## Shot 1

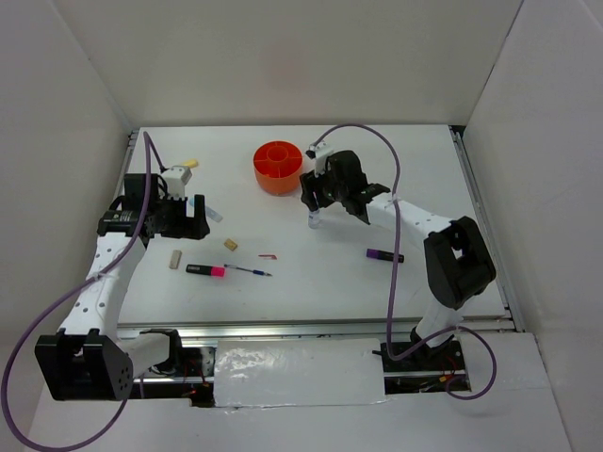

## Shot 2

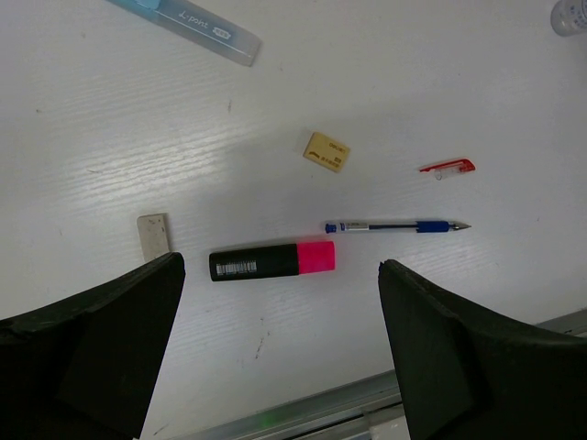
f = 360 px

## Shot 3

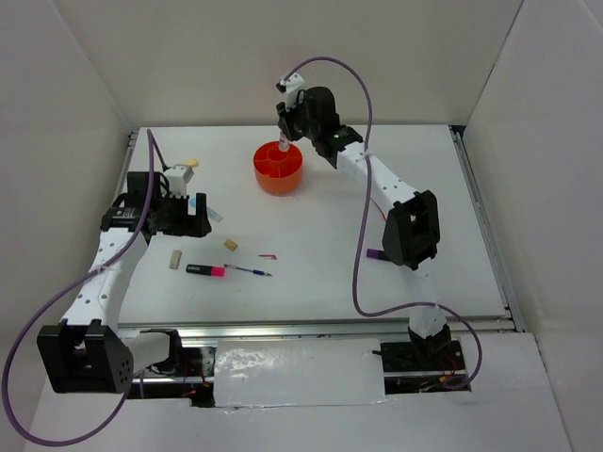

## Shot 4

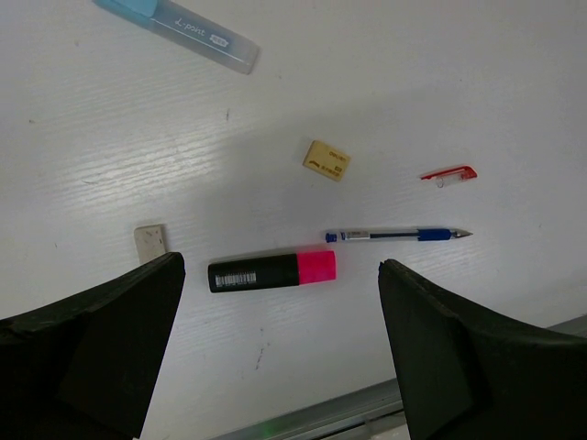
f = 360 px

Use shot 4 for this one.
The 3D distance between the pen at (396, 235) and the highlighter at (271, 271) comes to 11 centimetres.
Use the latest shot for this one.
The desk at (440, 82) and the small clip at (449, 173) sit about 8 centimetres from each other.
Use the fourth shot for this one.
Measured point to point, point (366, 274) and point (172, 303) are 22 centimetres apart.
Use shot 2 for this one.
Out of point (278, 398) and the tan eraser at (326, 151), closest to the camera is the tan eraser at (326, 151).
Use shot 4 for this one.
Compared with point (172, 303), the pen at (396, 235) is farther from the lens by 18 centimetres.
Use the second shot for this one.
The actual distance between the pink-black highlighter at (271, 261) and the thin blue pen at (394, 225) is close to 12 centimetres.
